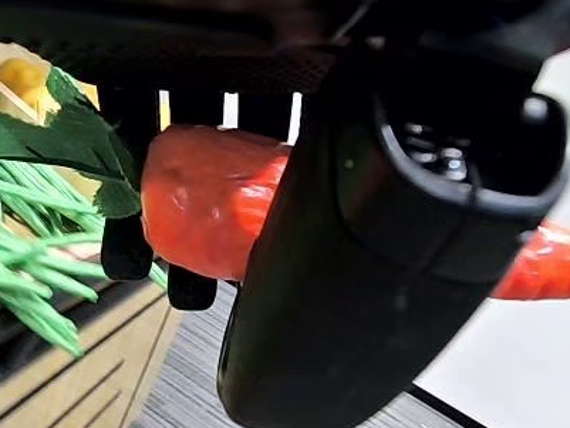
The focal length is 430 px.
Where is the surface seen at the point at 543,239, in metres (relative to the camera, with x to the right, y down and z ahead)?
(0.067, 0.007, 0.121)

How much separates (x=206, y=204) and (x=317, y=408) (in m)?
0.053

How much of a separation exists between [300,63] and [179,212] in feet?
0.177

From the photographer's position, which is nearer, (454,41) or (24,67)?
(454,41)

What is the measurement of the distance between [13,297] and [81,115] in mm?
142

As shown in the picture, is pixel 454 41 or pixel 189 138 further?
pixel 189 138

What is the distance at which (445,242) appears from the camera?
5.4 cm

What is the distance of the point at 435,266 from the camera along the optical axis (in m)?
0.057

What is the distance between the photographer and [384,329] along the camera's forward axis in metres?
0.064

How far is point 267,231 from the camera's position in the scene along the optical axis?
69 mm

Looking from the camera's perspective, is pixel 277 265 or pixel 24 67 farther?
pixel 24 67

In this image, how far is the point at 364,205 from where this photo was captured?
5.3 cm

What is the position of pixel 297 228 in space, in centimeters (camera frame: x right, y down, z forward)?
(0.2, 0.2, 6.1)

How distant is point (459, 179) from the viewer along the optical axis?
0.055 metres

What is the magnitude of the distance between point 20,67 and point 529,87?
0.571m

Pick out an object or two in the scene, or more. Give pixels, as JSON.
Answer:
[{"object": "carrot", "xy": [206, 218]}]

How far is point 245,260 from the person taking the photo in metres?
0.110

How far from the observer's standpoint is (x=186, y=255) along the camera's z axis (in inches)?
4.51
